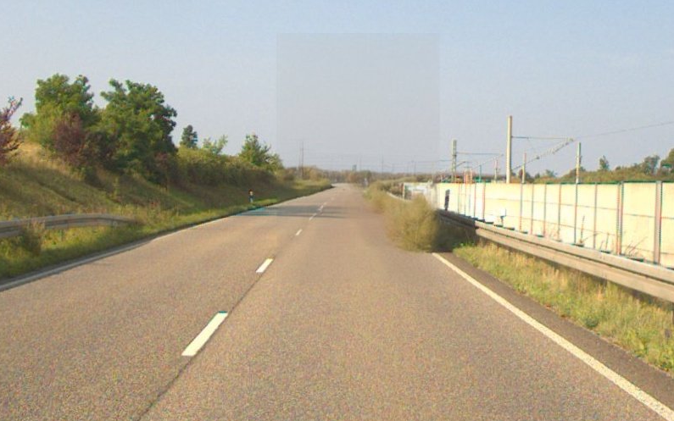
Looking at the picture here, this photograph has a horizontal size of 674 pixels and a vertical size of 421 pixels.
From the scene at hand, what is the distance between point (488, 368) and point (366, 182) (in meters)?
18.9

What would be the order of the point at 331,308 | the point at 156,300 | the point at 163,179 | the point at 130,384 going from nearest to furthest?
the point at 130,384 < the point at 331,308 < the point at 156,300 < the point at 163,179

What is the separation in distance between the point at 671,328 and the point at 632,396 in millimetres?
3543

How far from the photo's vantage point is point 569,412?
945 cm

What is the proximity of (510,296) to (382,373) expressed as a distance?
813 centimetres

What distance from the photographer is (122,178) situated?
2775 inches

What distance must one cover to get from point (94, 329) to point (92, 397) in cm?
492

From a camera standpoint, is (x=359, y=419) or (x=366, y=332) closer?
(x=359, y=419)

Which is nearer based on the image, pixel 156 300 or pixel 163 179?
pixel 156 300

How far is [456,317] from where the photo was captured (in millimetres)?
16274

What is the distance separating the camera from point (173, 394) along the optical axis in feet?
33.5

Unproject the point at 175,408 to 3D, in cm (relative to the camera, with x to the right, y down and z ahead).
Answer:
(-111, 130, 951)

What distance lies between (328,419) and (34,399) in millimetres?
2323

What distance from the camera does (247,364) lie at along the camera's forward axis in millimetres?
11903

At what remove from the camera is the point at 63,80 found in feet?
212

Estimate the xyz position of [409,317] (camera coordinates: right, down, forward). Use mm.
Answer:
(858, 1209, 16257)

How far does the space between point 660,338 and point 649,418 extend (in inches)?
135

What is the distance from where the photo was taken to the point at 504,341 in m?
13.7

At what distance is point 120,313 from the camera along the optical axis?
16655 mm

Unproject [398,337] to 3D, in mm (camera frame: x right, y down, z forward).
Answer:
(631, 1241, 14093)

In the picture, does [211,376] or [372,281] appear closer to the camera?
[211,376]

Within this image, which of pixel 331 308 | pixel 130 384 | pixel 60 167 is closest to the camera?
pixel 130 384

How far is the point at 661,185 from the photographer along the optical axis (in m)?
40.5
